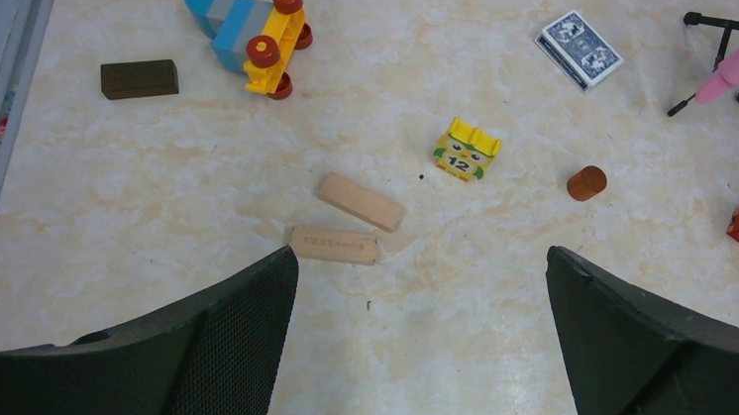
**Suppose the blue card deck located at (582, 53) gets towed away from the owl toy located at (466, 150). Which side of the blue card deck located at (582, 53) is at the back, left or right?**
left

**Looking from the camera, where would a wedge on the owl toy located at (466, 150) stop it from drifting sideways into the blue card deck located at (582, 53), left or right?**
right

**If this photo were flipped upside down, would the owl toy located at (466, 150) appear above the blue card deck located at (582, 53)?**
yes

